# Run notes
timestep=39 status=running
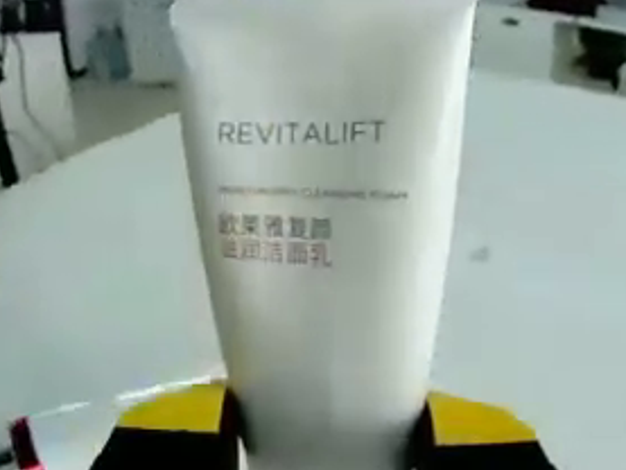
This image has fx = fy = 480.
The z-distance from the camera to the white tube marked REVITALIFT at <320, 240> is 8.1 cm.
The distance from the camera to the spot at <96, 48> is 355.5 cm.
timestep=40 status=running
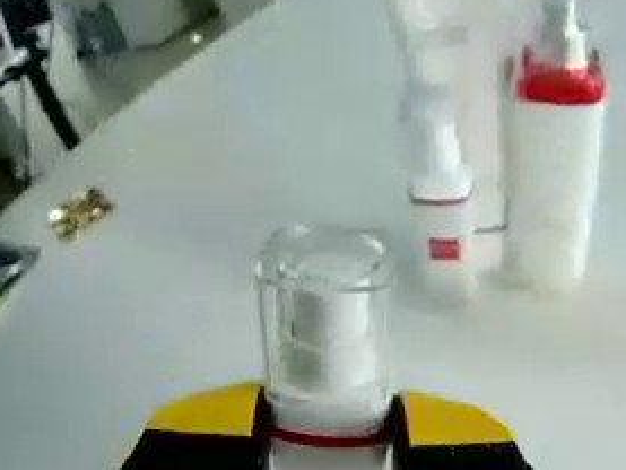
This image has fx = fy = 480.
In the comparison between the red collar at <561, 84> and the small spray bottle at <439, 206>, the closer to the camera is the red collar.
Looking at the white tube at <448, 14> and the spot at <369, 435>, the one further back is the white tube at <448, 14>.
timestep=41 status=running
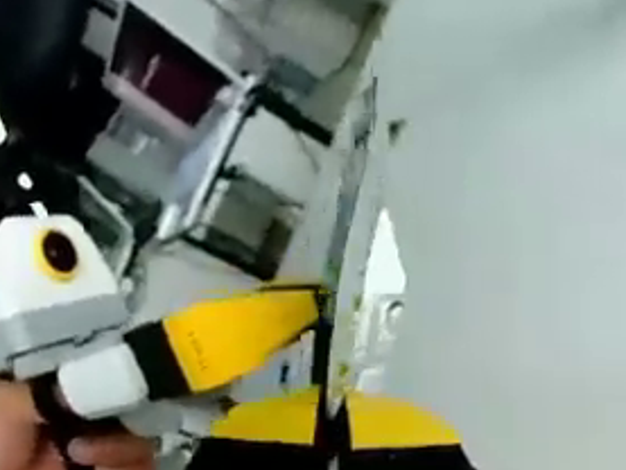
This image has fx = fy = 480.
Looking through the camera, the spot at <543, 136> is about 28.0 cm away.
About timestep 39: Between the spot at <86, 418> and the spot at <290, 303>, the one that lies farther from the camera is the spot at <86, 418>.
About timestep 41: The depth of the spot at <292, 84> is 393.1 cm.
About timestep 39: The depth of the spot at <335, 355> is 8.7 cm.
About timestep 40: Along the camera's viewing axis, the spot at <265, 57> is 60.6 cm out.
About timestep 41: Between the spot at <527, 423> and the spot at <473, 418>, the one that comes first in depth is the spot at <527, 423>.
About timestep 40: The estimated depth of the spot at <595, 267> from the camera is 23.9 cm.
